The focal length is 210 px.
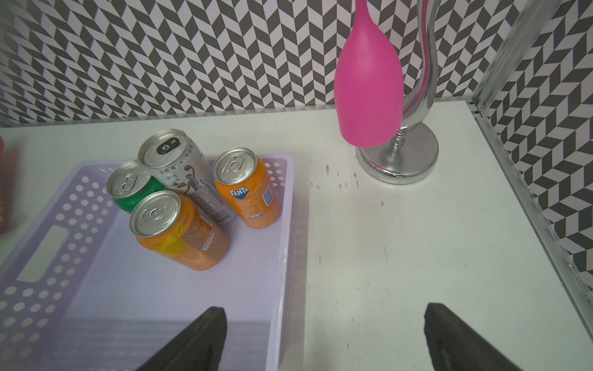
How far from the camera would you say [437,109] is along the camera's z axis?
1.493 feet

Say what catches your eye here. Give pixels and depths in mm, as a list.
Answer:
- chrome stand (398, 161): 363 mm

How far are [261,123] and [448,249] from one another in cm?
41.4

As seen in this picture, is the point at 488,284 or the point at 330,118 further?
the point at 330,118

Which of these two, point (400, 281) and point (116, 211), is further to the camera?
point (116, 211)

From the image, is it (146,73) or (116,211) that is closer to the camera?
(116,211)

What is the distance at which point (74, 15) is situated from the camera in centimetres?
35.5

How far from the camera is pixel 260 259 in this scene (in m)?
0.31

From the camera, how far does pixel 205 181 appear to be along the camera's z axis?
10.43 inches

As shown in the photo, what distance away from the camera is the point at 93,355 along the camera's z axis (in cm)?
26.3

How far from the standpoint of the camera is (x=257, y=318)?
0.894 ft

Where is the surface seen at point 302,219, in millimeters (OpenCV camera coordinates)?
(-16, 39, 342)

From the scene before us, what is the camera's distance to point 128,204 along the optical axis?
0.819ft

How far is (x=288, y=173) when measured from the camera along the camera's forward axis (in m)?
0.29

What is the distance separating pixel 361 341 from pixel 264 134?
0.38 metres

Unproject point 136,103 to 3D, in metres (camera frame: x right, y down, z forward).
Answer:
(-0.411, -0.198, 0.481)

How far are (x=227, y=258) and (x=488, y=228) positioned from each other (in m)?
0.40

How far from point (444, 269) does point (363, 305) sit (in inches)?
5.01
